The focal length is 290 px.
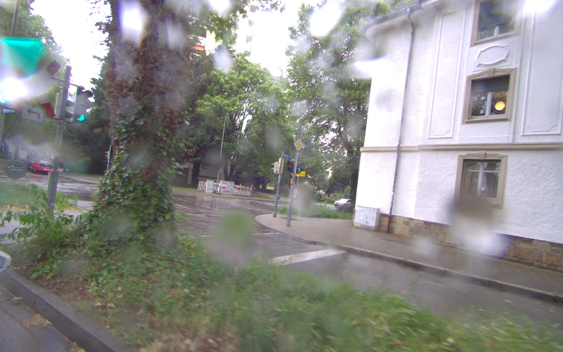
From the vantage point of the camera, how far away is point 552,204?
9197 millimetres

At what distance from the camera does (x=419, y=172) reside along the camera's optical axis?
1227 centimetres

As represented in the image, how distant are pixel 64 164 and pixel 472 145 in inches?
505

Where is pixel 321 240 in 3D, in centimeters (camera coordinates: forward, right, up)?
(1015, 137, -191)

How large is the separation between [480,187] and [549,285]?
4407 mm

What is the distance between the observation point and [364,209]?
1384 centimetres

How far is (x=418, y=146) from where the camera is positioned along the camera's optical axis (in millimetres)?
12418

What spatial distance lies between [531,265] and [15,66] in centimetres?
1465

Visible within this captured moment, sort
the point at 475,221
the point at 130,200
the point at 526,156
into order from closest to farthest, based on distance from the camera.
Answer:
the point at 130,200 → the point at 526,156 → the point at 475,221

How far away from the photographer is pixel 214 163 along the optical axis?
35433 mm

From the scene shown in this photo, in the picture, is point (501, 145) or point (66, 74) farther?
point (501, 145)

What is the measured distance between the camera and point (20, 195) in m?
9.11

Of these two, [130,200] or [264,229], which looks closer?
[130,200]

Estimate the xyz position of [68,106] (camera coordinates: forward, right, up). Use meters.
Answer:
(6.49, -4.81, 1.66)

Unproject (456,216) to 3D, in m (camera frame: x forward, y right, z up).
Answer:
(11.14, 6.67, -1.19)

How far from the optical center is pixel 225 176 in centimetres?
3996

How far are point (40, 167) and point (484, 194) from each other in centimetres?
3673

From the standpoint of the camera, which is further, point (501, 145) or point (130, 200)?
point (501, 145)

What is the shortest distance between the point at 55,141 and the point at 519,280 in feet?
37.5

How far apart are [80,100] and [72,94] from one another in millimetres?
191

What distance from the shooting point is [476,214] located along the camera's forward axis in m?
10.7

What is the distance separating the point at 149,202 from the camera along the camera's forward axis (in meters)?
3.94

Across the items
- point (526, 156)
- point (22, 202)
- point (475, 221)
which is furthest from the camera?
point (475, 221)
